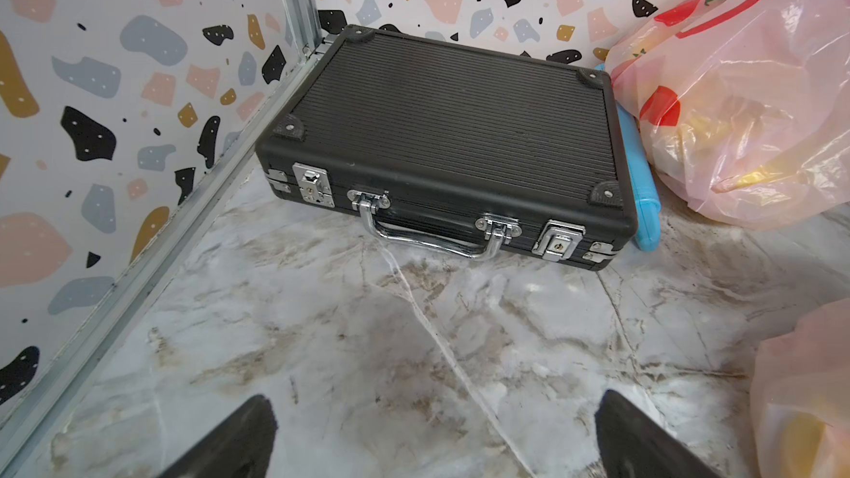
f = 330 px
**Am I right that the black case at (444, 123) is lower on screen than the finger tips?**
No.

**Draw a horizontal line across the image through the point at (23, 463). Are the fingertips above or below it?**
The fingertips appear above the point at (23, 463) in the image.

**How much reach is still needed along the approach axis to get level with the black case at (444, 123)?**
Still 0.215m.

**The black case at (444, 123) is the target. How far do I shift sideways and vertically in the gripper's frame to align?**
Move 0.008m right and 0.036m up.

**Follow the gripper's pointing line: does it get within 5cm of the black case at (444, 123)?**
Yes.

